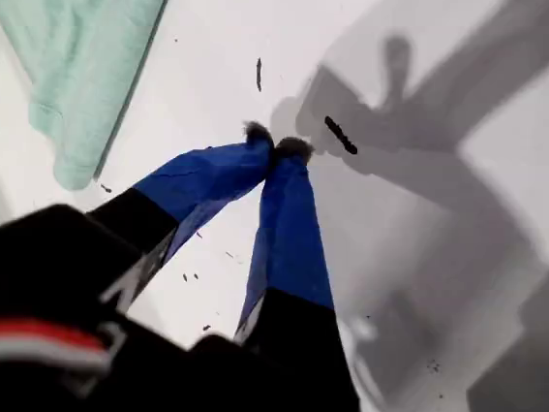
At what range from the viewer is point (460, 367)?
16.6 centimetres

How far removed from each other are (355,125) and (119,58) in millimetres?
139

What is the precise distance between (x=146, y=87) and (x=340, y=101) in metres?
0.119

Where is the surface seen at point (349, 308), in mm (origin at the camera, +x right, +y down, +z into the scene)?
(30, 41, 190)

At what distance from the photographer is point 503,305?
0.494ft

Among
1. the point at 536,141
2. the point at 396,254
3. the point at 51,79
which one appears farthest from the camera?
the point at 51,79

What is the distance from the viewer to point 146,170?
0.262m

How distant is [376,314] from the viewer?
18.3 cm

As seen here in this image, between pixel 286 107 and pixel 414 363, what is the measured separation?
107 millimetres

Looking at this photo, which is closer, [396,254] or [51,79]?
[396,254]

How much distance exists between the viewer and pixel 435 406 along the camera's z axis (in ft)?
0.581

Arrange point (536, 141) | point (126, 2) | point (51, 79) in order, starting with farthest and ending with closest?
1. point (51, 79)
2. point (126, 2)
3. point (536, 141)

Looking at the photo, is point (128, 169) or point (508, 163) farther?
point (128, 169)

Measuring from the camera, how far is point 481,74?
136mm

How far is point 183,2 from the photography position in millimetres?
206

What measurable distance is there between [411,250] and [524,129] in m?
0.054

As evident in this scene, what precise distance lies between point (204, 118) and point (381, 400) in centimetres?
14.2

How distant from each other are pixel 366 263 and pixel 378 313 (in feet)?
0.066

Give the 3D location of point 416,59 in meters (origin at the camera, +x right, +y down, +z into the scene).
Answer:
(0.044, -0.045, 0.146)

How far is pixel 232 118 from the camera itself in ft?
0.672

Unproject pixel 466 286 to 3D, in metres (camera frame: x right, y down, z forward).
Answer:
(0.062, 0.026, 0.156)

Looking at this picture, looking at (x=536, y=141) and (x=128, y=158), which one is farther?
(x=128, y=158)

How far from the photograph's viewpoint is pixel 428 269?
164 millimetres
